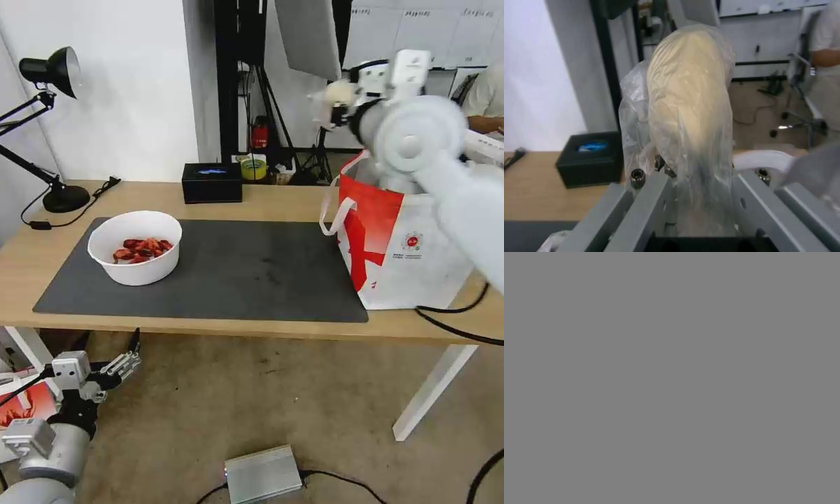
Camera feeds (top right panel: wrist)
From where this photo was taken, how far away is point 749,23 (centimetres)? approx. 252.2 cm
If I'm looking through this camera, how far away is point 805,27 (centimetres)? approx. 160.6 cm
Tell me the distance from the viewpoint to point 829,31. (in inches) approx. 53.1 in
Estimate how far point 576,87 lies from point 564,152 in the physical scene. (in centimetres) approx. 18.6 cm
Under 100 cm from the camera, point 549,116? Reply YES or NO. YES
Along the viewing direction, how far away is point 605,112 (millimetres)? approx. 853 mm
